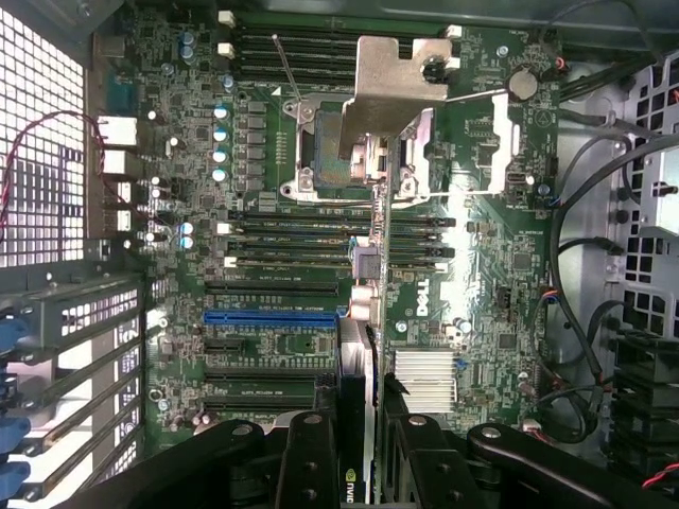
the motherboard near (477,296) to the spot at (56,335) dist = 0.252 metres
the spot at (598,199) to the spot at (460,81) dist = 0.140 metres
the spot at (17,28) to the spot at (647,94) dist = 0.381 metres
